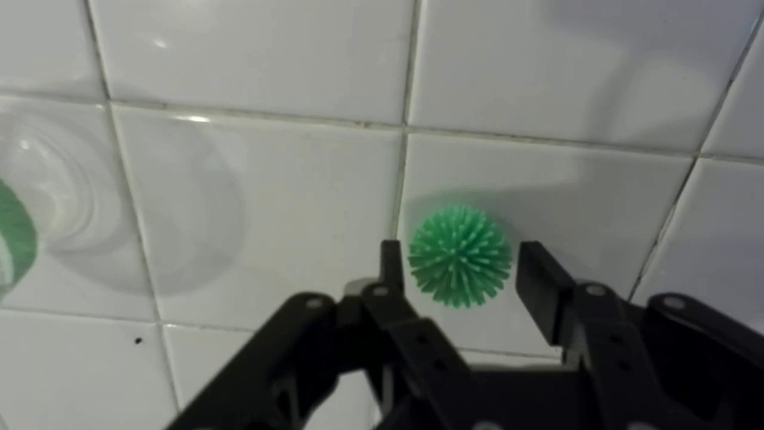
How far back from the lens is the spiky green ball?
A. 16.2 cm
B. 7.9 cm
A
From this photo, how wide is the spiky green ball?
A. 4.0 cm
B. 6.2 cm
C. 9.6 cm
A
